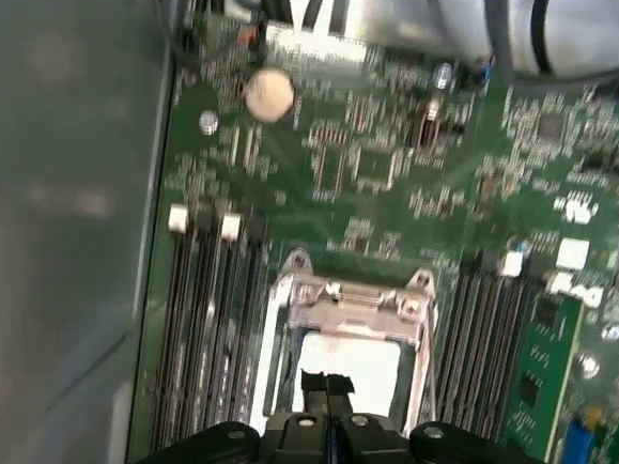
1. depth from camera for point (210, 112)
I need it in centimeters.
approximately 17.7 centimeters
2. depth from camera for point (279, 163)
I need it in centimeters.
approximately 18.2 centimeters
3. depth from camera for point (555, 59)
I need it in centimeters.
approximately 19.7 centimeters
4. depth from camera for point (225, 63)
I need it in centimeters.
approximately 17.6 centimeters
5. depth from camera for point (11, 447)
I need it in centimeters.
approximately 10.0 centimeters
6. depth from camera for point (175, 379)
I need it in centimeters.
approximately 18.7 centimeters
